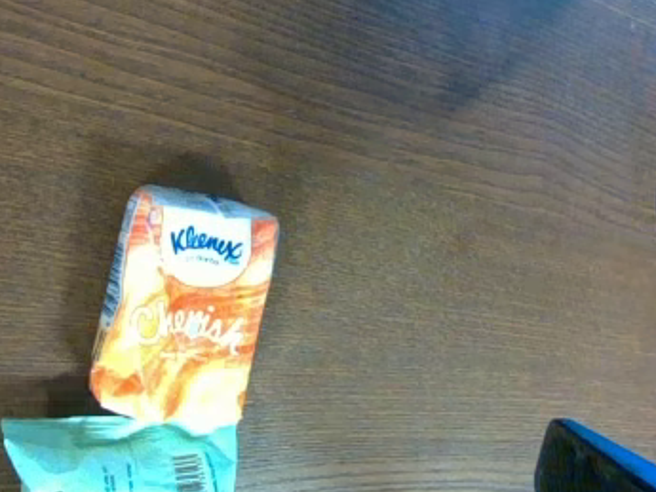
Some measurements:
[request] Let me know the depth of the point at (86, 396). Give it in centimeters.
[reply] About 21.5 cm
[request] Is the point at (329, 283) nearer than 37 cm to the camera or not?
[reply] Yes
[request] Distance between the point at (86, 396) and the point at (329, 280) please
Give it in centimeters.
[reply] About 10.8 cm
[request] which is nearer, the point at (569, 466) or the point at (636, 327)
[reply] The point at (569, 466)
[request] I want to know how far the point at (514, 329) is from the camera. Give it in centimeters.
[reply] About 32.2 cm
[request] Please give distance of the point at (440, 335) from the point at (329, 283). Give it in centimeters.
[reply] About 6.6 cm
